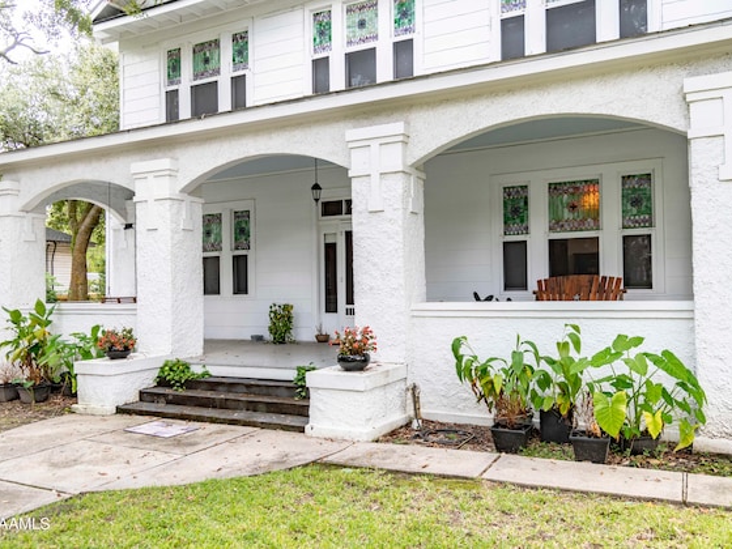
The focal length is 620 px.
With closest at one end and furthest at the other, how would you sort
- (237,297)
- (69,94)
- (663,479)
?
(663,479) < (237,297) < (69,94)

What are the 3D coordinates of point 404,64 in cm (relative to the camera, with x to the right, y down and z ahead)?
(56, -308, 912)

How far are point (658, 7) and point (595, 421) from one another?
17.9 feet

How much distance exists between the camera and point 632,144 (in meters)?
8.19

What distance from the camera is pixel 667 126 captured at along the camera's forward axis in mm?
5744

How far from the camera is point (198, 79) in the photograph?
10.7 m

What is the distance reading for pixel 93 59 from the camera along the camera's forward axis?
58.4 feet

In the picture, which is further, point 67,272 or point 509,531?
point 67,272

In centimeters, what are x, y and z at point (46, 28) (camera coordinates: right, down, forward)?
(-407, -314, 782)

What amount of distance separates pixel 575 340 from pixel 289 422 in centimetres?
305

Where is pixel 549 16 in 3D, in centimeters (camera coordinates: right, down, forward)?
(244, -343, 830)

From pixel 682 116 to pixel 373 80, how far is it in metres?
4.83

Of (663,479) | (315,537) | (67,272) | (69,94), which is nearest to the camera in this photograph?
(315,537)

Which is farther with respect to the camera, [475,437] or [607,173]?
[607,173]

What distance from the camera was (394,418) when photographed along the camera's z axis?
6.59 m

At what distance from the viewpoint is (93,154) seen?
8972 mm

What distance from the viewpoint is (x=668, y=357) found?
532 centimetres

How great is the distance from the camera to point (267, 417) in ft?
22.6

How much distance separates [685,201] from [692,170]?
2562 millimetres

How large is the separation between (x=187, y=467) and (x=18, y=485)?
4.28ft

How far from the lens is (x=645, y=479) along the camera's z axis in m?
4.82

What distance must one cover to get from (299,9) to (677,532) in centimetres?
887

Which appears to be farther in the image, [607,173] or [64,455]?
[607,173]
